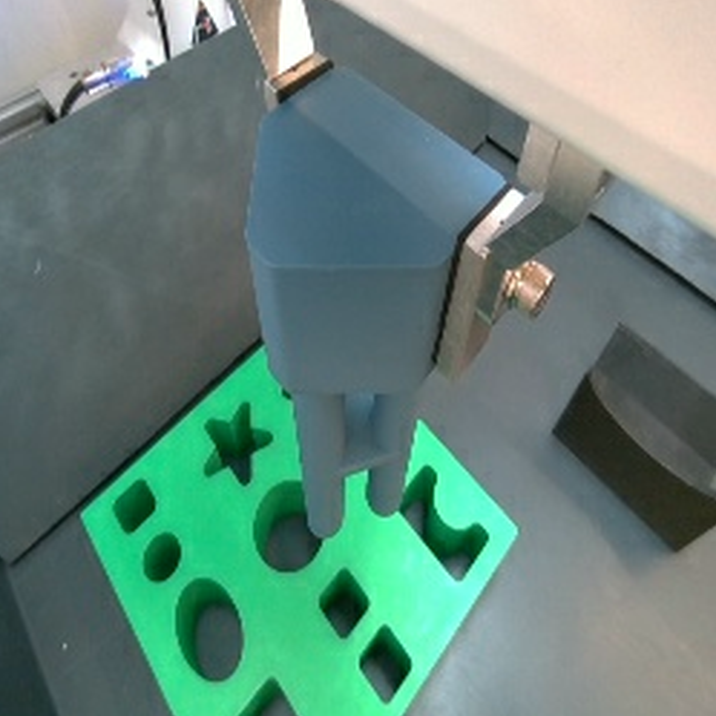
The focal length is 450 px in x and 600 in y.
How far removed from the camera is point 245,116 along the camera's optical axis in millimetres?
438

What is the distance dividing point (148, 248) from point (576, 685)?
43.3cm

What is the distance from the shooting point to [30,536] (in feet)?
1.164

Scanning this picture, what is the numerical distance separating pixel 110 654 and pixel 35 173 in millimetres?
273

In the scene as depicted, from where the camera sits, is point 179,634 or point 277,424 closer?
point 179,634

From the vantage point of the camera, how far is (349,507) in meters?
0.334

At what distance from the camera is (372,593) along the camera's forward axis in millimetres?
307

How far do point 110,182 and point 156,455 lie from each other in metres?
0.172

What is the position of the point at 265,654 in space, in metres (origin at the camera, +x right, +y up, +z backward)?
(-0.060, -0.144, -0.288)

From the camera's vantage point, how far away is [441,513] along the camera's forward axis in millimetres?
336

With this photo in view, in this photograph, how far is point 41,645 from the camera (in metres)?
0.330

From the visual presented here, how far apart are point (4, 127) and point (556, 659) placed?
0.845m

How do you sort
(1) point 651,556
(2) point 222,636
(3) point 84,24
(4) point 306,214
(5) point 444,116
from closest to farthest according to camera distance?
(4) point 306,214 < (2) point 222,636 < (1) point 651,556 < (5) point 444,116 < (3) point 84,24

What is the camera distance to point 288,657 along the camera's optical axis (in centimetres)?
28.8

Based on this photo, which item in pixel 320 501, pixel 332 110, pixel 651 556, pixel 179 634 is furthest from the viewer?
pixel 651 556

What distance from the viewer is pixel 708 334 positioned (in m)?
0.484

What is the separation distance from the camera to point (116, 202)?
0.366 metres

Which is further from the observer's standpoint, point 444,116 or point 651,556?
point 444,116

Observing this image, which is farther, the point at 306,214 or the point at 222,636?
the point at 222,636

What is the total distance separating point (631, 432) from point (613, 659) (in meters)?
0.138

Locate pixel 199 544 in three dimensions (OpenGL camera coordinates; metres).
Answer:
(-0.114, -0.101, -0.319)

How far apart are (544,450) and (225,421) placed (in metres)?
0.287

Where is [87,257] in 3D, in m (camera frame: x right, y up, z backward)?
(-0.217, 0.061, -0.354)
